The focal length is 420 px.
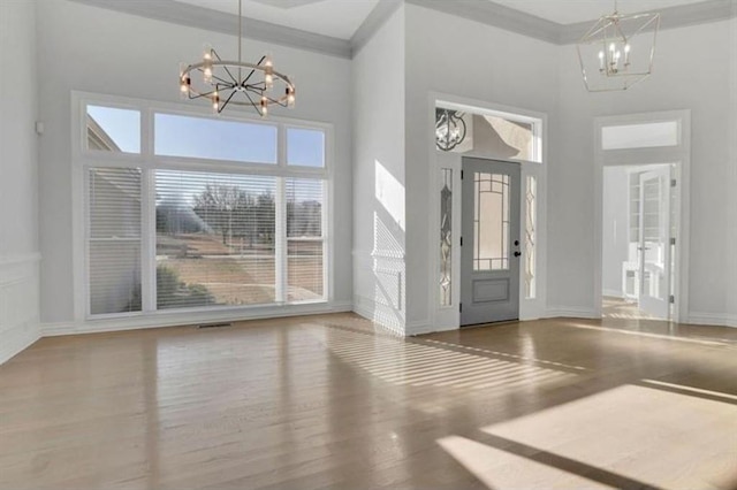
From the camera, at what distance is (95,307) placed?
514 cm

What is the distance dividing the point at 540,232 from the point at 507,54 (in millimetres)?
2500

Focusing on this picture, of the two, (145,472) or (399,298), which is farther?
(399,298)

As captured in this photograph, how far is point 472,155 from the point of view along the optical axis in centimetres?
550

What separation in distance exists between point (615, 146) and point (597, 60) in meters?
1.25

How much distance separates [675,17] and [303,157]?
17.4 feet

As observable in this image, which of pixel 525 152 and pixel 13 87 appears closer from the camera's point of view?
pixel 13 87

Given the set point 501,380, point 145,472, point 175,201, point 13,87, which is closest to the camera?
point 145,472

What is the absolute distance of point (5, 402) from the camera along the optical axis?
3.00m

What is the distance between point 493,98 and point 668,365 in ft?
12.1

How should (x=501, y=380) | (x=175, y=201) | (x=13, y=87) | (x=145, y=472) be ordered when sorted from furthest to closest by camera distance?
(x=175, y=201), (x=13, y=87), (x=501, y=380), (x=145, y=472)

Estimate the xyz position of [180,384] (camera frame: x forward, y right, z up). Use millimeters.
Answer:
(3385, -1521, -1130)

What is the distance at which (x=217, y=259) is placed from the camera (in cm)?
574

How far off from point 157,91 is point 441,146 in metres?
3.69

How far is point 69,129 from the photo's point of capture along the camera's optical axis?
16.1ft

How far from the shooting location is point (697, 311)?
5574 mm

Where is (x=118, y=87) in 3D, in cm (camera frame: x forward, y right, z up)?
(512, -306, 192)

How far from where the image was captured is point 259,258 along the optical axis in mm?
5996

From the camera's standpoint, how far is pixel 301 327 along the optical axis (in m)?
5.44

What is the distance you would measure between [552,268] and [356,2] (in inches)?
178

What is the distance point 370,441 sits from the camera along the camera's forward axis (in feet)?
7.99

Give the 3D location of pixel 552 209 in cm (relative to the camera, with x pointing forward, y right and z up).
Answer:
(607, 266, 51)
